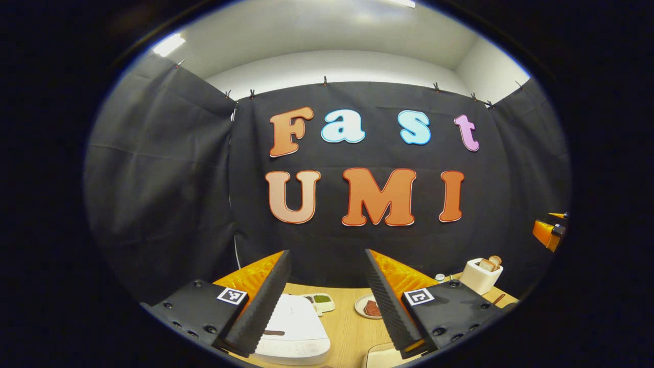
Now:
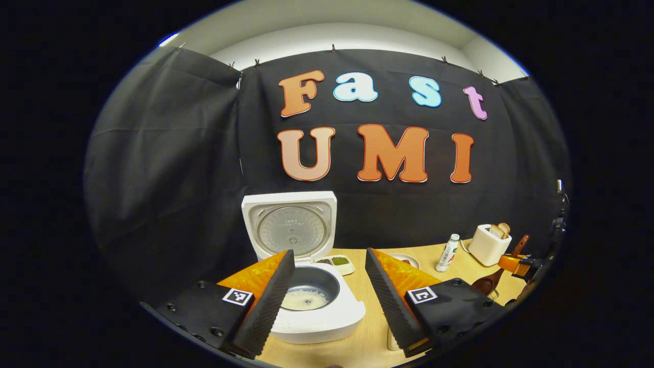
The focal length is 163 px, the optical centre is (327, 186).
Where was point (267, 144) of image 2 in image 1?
[256, 181]
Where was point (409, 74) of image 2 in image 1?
[398, 109]
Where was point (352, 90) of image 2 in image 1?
[340, 130]
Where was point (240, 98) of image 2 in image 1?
[233, 131]
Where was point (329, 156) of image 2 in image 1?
[314, 200]
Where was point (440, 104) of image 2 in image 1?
[429, 140]
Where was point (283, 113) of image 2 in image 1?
[271, 153]
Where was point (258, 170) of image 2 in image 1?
[246, 207]
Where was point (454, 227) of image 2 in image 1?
[441, 266]
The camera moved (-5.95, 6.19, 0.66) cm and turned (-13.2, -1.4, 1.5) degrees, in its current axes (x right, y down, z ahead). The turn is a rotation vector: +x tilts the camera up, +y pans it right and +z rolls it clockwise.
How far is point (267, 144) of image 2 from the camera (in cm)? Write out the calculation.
In image 1: (256, 181)
Lens distortion: too large to triangulate
Depth ≈ 94.2 cm
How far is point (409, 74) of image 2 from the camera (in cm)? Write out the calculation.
In image 1: (398, 109)
Lens distortion: too large to triangulate
Depth ≈ 64.9 cm
